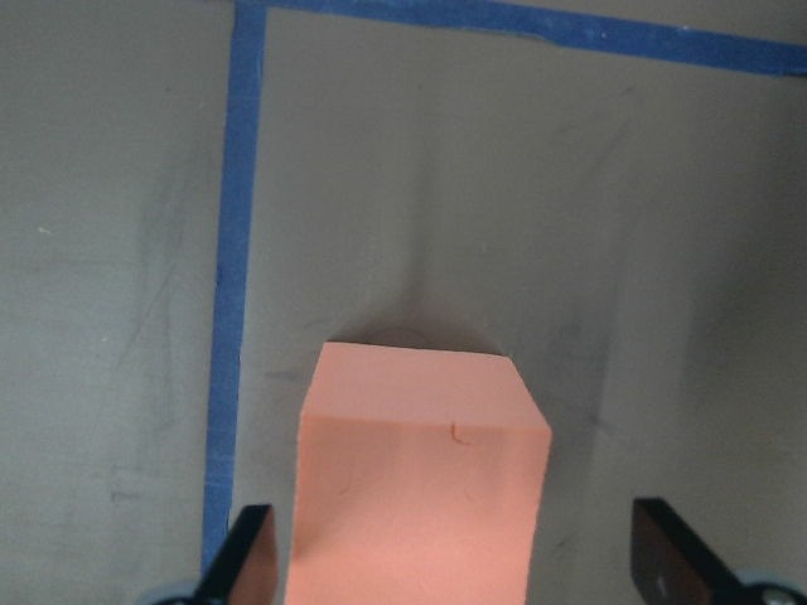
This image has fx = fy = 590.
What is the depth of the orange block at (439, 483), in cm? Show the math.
Real size ≈ 5.9 cm
Opposite edges: (298, 472), (539, 491)
Apparent size = √((539 - 298)² + (491 - 472)²) = 242 px
Depth = focal length · real size / apparent size = 590 · 5.9 / 242 = 14.4 cm
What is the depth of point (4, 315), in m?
0.191
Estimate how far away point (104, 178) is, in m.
0.182
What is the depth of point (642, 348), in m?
0.197
